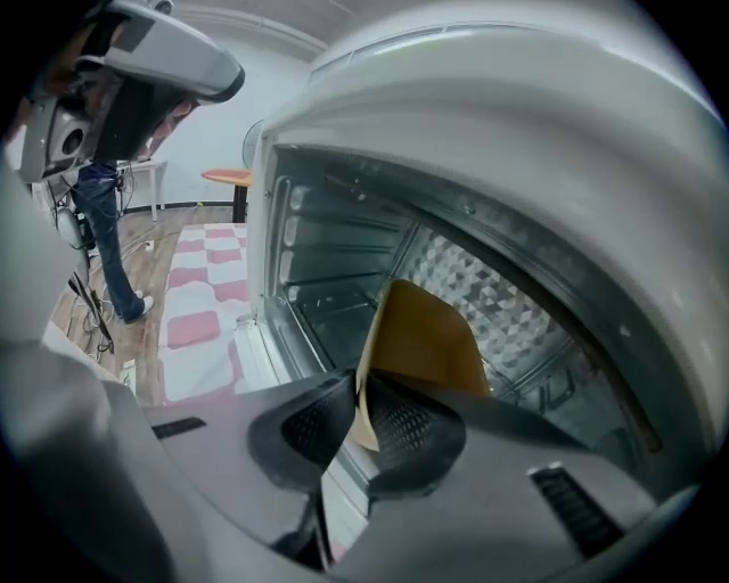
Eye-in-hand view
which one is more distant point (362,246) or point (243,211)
point (243,211)
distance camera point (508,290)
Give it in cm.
19.6
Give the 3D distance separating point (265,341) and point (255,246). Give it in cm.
12.3
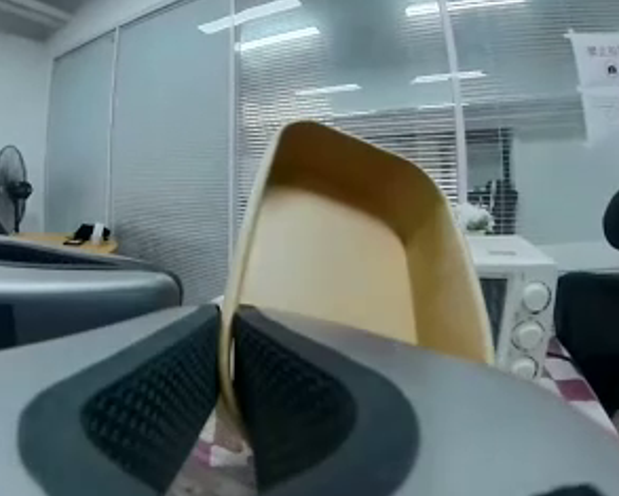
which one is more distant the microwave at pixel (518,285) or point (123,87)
point (123,87)
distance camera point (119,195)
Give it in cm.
190.8
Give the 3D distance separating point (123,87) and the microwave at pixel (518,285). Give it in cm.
236.0
